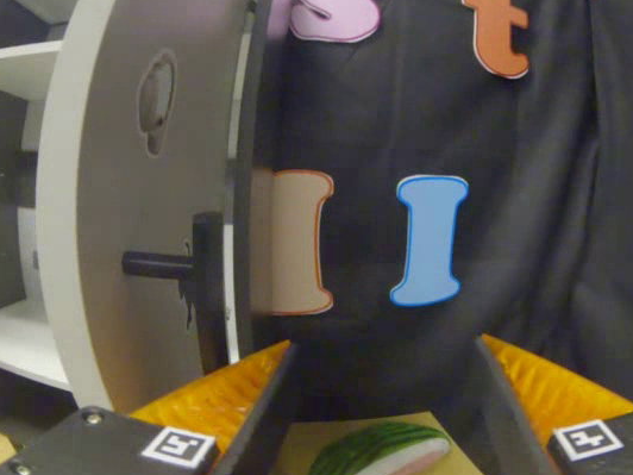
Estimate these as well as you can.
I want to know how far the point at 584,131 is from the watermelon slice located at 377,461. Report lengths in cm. 98.5
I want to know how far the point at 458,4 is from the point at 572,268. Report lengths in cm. 81.3
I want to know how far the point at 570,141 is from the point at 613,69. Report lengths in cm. 31.2
